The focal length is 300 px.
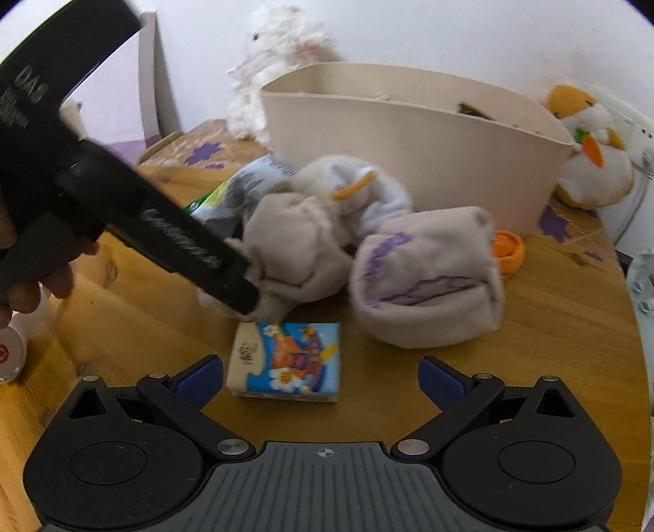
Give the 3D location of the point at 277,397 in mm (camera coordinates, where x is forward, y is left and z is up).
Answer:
(168, 27, -64)

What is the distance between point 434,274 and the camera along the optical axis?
14.9cm

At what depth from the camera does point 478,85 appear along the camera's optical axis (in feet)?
0.951

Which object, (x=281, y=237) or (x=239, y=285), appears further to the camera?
(x=281, y=237)

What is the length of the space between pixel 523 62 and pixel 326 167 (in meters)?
0.363

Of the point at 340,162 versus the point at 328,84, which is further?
the point at 328,84

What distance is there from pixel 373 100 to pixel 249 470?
0.749 feet

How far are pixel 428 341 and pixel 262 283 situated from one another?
108 millimetres

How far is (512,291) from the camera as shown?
0.221 meters

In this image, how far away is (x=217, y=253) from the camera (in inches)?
5.34

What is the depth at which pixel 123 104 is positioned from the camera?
459 millimetres

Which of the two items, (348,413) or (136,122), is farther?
(136,122)

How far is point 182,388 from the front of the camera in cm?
9.1

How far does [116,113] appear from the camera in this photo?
478 mm

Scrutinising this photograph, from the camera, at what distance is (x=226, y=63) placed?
0.431 meters

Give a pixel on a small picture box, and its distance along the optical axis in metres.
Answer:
(286, 359), 0.172 metres

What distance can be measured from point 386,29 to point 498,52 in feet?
0.534

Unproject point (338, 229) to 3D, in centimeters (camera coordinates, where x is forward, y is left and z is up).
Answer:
(19.1, -0.9, 3.7)
